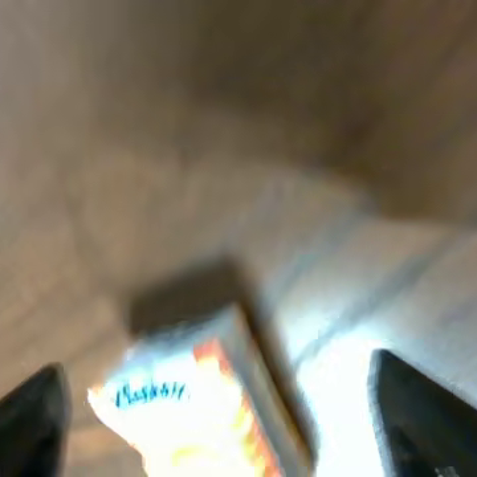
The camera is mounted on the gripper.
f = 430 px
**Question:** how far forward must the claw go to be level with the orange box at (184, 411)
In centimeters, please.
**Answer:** 2

